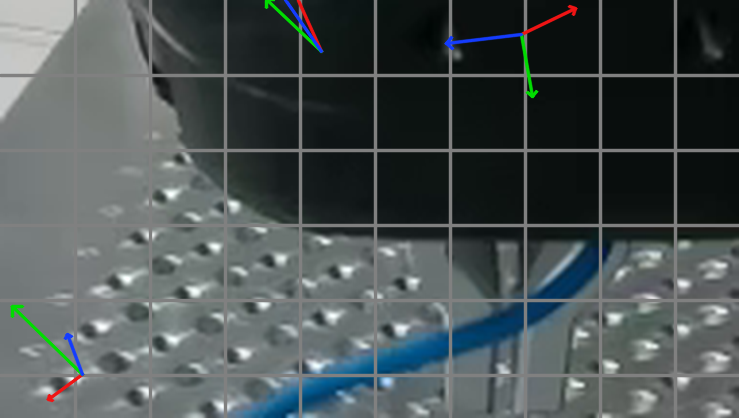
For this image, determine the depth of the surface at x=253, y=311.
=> 33.8 cm.
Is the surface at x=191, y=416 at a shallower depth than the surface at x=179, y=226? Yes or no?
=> Yes.
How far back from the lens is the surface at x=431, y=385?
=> 31.5 cm.
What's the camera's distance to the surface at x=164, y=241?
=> 35.3 cm.
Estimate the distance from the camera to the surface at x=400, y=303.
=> 33.9 cm.
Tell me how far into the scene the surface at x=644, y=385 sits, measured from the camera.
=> 31.9 cm.
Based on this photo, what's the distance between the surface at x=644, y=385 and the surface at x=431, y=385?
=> 5.9 cm.
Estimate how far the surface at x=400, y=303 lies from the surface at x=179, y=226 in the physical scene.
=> 7.5 cm.
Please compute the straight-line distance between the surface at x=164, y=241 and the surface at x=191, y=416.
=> 6.9 cm.
